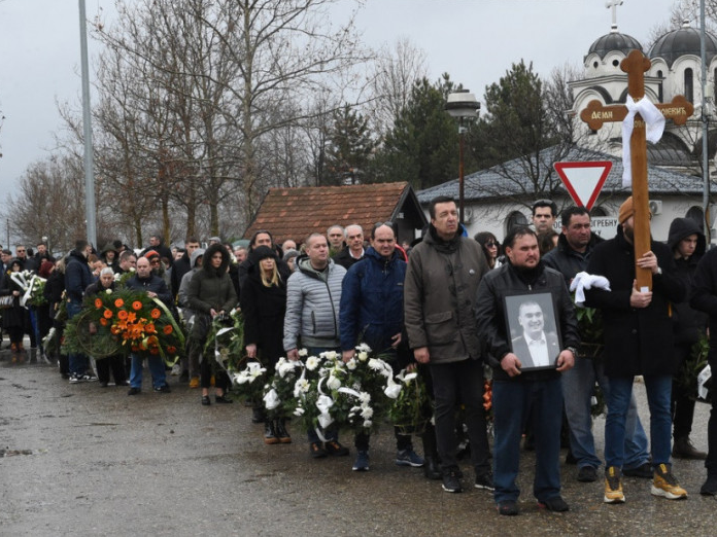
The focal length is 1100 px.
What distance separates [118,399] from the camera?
13922 mm

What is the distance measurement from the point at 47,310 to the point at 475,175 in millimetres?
37805

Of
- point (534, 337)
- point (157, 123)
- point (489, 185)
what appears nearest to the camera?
point (534, 337)

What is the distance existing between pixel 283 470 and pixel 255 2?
23080 mm

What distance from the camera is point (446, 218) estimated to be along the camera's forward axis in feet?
25.1

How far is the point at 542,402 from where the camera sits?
7.07 meters

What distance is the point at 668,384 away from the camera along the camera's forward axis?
24.1 feet

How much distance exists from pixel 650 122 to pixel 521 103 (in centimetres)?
3736

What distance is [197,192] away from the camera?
118 feet

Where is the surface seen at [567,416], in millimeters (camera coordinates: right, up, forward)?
(1547, -1096, 8150)

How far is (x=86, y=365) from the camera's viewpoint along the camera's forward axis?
16.3 metres

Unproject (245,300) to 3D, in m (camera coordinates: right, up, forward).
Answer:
(-1.05, -0.30, 10.27)

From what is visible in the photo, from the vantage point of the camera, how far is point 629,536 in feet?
20.9

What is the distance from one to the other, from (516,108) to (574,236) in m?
37.7

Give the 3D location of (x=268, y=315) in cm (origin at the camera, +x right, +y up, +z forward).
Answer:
(-84, -44, 1030)

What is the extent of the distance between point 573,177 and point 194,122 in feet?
87.2

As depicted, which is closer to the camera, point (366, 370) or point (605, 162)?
point (366, 370)

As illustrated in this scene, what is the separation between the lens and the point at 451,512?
715 centimetres

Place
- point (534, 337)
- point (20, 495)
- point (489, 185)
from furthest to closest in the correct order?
point (489, 185) → point (20, 495) → point (534, 337)

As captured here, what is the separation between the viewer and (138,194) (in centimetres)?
3530

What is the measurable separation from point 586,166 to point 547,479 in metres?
5.92

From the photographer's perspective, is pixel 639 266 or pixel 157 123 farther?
pixel 157 123
